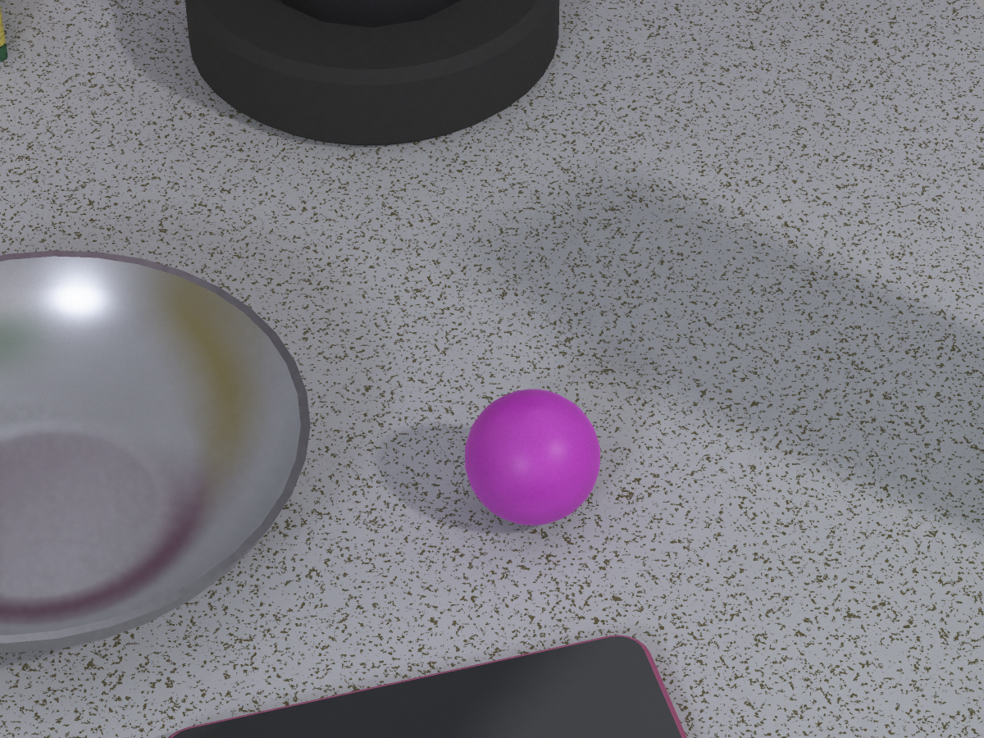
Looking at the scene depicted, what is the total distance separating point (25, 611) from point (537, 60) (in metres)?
0.311

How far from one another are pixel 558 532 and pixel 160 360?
145mm

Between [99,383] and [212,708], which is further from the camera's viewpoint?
[99,383]

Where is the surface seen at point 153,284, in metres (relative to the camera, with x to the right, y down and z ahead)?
(-0.111, -0.028, 0.901)

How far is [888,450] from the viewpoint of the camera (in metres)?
0.895

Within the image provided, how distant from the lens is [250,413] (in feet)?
2.874

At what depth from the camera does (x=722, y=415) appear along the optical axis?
2.974ft

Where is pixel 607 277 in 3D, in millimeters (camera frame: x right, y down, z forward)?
(40, -32, 957)

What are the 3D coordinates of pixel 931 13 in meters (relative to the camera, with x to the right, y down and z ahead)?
(0.172, -0.139, 1.071)

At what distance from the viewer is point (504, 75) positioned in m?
1.009

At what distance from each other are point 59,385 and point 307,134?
156 mm

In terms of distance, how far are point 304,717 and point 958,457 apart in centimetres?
23.7

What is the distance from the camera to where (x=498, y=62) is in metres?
1.002

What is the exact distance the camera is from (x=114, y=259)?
0.903m

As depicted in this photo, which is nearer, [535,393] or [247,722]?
[247,722]

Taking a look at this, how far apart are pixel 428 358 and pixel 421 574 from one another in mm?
99

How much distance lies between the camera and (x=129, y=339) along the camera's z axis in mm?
904

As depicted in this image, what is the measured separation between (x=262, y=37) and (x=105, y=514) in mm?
217

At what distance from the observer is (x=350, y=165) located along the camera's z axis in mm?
1002

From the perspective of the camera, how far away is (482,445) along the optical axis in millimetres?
848
